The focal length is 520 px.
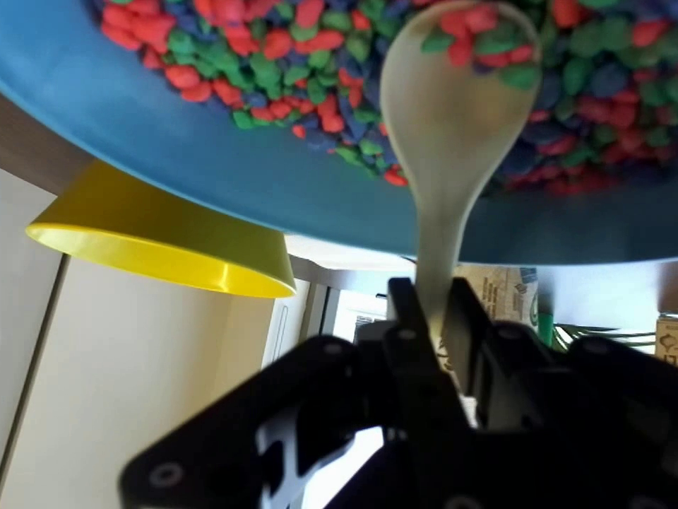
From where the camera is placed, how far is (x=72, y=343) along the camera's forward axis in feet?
5.441

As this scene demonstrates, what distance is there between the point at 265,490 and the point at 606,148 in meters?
0.115

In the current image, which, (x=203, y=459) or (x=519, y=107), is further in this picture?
(x=519, y=107)

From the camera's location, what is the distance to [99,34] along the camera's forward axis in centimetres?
12.4

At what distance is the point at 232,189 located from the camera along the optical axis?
0.577 ft

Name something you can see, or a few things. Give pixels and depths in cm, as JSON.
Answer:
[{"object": "pale spoon", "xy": [443, 169], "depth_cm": 14.8}]

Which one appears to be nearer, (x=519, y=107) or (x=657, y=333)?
(x=519, y=107)

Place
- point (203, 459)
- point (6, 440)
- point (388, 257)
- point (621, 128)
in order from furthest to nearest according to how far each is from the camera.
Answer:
1. point (6, 440)
2. point (388, 257)
3. point (621, 128)
4. point (203, 459)

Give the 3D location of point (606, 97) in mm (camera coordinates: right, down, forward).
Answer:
(61, -36, 119)

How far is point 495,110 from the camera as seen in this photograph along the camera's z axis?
0.443 feet

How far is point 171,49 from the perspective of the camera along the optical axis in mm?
131

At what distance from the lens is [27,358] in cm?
157.6

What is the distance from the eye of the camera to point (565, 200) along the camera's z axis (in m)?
0.162

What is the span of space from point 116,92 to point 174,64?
0.017 m

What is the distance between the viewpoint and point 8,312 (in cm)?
155.8

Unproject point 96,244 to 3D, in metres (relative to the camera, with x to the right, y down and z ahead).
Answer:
(-0.184, -0.007, 0.392)

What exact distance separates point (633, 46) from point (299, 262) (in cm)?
52.5

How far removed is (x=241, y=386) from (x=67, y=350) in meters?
1.782
